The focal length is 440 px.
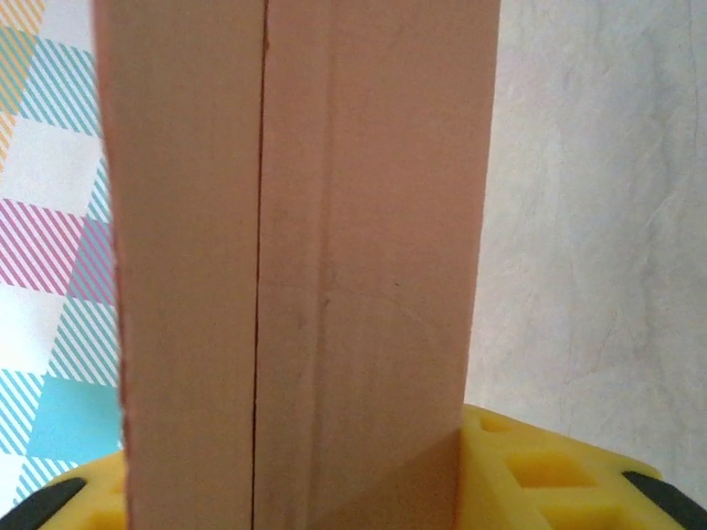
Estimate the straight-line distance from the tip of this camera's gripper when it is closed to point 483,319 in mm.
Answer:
213

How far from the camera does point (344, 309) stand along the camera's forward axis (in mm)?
65

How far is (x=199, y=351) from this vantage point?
0.057 m

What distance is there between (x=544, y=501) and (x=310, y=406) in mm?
34

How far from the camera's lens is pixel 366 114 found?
0.064m

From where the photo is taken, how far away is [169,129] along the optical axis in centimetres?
5.4

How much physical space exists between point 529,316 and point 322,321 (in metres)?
0.204

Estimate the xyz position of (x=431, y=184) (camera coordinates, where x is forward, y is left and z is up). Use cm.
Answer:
(6.7, -1.3, 1.3)

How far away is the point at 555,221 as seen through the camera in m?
0.236

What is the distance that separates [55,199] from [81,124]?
0.281ft

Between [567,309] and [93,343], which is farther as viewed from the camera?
[93,343]

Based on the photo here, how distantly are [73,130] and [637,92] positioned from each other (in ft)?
1.669

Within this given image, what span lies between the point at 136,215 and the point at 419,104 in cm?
4.3

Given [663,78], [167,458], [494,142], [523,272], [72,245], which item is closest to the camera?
[167,458]

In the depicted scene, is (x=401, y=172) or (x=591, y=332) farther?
(x=591, y=332)

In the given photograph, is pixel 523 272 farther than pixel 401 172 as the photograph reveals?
Yes

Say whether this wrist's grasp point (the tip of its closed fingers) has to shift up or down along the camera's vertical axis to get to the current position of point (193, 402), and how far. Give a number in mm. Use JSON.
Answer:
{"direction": "up", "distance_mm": 17}

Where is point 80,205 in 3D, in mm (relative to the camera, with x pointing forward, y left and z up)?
(465, 289, 66)

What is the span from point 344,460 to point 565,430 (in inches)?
6.55

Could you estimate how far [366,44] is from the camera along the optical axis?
0.206 feet

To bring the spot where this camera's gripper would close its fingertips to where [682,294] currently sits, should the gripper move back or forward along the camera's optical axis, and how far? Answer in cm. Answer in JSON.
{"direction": "forward", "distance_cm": 6.3}

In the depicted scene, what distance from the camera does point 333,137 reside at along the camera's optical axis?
6.3 cm

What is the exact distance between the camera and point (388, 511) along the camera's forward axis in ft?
0.235

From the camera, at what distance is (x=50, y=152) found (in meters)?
0.459

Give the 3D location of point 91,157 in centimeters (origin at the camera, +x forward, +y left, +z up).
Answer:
(46.7, 27.8, 11.9)

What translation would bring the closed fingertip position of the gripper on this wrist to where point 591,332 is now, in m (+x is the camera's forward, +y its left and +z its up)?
(0.101, -0.109, 0.005)

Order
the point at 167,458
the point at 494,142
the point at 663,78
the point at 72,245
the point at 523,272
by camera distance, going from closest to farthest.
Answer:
1. the point at 167,458
2. the point at 663,78
3. the point at 523,272
4. the point at 494,142
5. the point at 72,245
